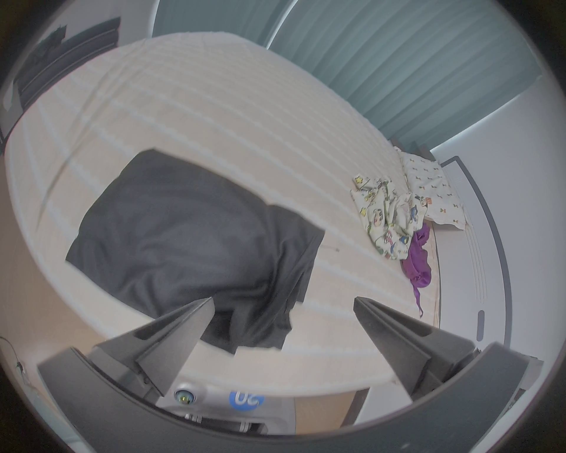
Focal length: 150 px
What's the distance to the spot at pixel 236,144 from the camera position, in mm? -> approximately 269 millimeters
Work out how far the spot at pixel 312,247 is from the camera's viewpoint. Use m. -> approximately 0.248 meters
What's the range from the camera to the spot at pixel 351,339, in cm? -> approximately 25.0 centimeters
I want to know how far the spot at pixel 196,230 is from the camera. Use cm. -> approximately 17.4 centimeters
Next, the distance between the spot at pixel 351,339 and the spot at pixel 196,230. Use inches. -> approximately 13.5 inches
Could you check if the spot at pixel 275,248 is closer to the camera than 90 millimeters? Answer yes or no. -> no
